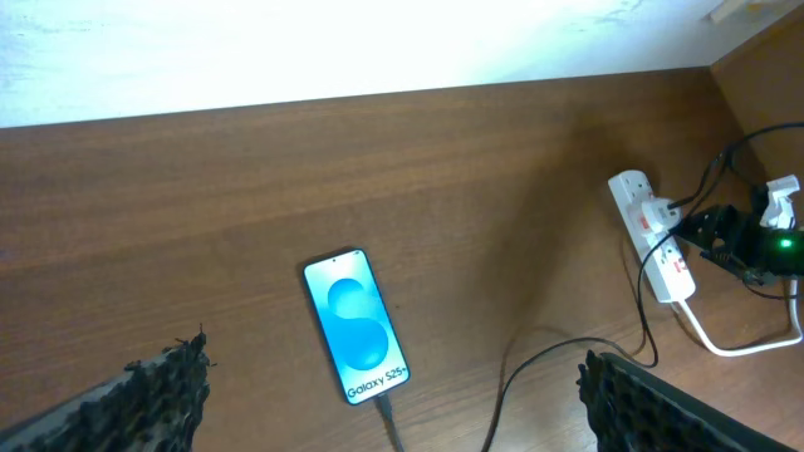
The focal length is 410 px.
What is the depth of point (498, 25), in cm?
50.5
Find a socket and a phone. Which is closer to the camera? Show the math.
Socket: pixel (668, 274), depth ≈ 59.9 cm
Phone: pixel (372, 371), depth ≈ 44.0 cm
Compare the depths: 44.0 < 59.9
Closer to the camera: phone
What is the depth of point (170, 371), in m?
0.080
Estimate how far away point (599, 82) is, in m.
0.726
